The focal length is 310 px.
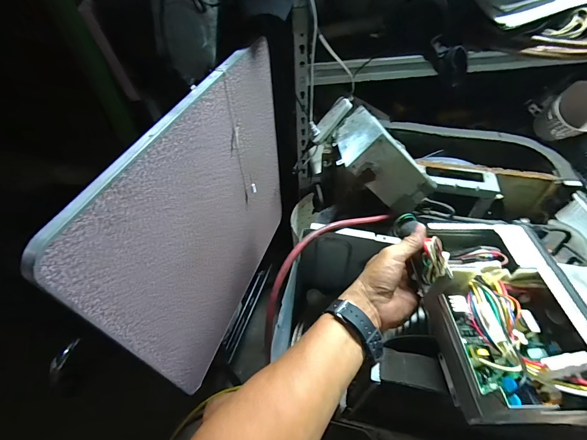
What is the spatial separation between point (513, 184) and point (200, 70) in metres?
0.58

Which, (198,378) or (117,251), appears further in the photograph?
(198,378)

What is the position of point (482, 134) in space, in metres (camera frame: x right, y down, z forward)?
(0.388, -0.175, 0.635)

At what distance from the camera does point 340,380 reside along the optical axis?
0.32m

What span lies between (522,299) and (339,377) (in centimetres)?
24.3

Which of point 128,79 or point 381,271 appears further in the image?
point 128,79

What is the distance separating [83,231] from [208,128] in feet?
0.84

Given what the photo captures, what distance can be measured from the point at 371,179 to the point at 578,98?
722 millimetres

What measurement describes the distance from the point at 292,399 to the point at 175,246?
0.31m

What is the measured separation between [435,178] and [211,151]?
0.40 meters

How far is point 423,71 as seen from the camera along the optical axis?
792 mm

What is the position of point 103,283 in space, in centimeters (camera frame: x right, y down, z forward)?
(-23.1, 7.7, 37.6)

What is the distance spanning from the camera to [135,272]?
428 mm

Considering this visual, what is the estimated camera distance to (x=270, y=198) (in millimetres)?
909

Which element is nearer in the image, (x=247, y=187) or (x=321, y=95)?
(x=247, y=187)

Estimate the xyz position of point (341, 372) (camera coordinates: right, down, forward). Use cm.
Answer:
(5.0, 15.8, 32.1)

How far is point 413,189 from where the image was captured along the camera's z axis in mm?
481

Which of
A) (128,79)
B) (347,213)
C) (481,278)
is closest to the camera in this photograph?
(481,278)

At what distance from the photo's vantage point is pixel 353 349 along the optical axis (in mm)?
334

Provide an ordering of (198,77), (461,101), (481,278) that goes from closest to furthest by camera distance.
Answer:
(481,278), (198,77), (461,101)

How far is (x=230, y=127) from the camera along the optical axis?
579 millimetres

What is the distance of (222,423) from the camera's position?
273mm

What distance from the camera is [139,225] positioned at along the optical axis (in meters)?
0.41
